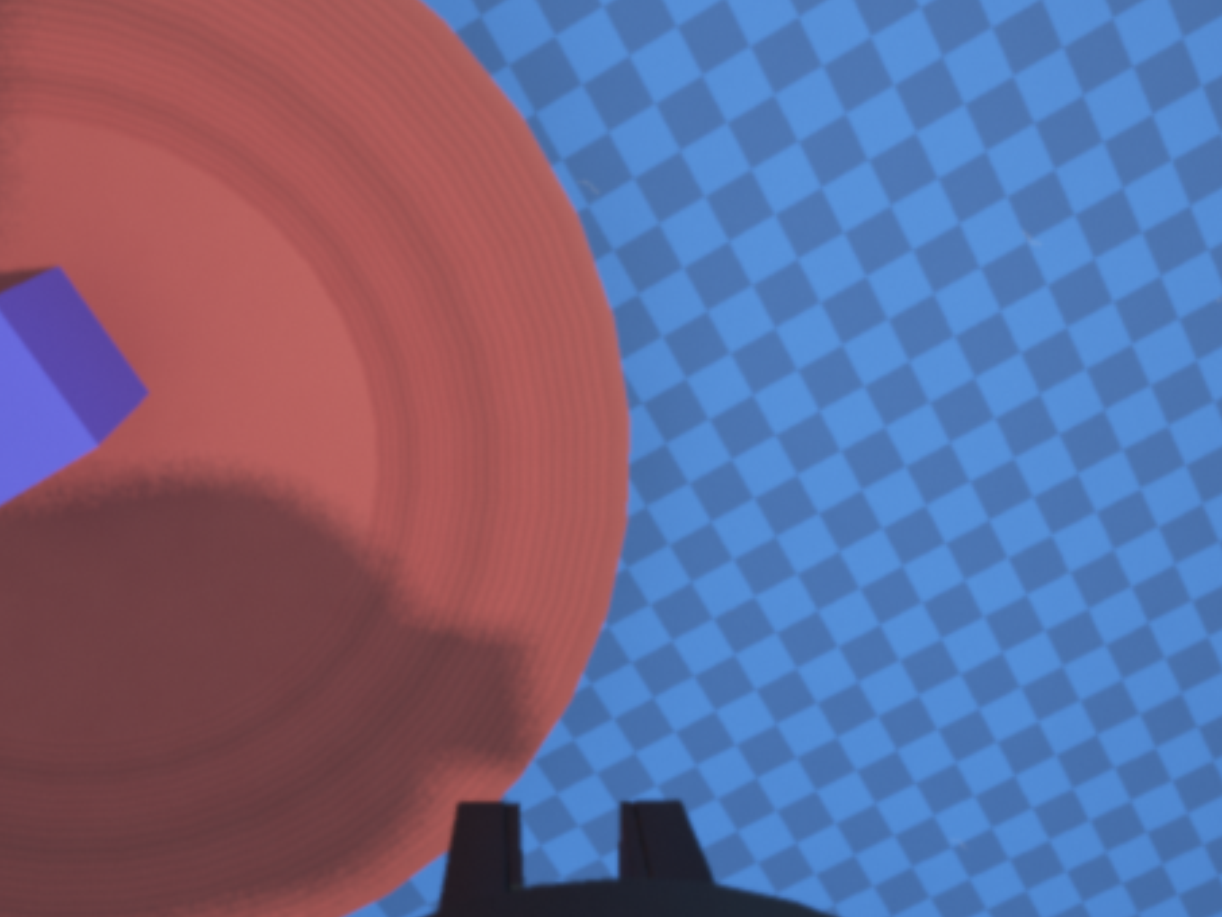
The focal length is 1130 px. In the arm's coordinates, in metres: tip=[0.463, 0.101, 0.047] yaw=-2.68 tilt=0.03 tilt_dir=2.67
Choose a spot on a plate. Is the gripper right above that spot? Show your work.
Plate: pixel (163, 597)
Going straight down, the gripper lands at: (540, 636)
Error right in the picture ≈ -0.071 m
Error up in the picture ≈ 0.003 m
Picture right, in the arm's axes = (cos(yaw), sin(yaw)) = (cos(-2.68), sin(-2.68)) = (-0.895, -0.445)
Picture up, in the arm's axes = (-sin(yaw), cos(yaw)) = (0.445, -0.895)
Move = error right × picture right + error up × picture up = -0.071 × (-0.895, -0.445) + 0.003 × (0.445, -0.895) = (0.065, 0.029) m
New position = tip + move = (0.463, 0.101) + (0.065, 0.029) = (0.528, 0.130) m
Distance to move = √(0.065² + 0.029²) = 0.071 m
Lined up (within 0.02 m)? 0.071 ≥ 0.02, so no
